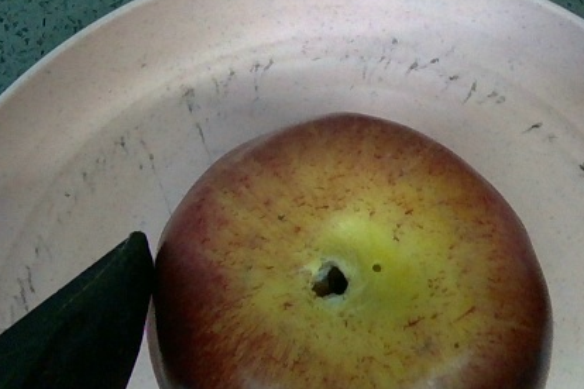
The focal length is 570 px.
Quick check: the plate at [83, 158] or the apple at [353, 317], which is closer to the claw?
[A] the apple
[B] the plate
A
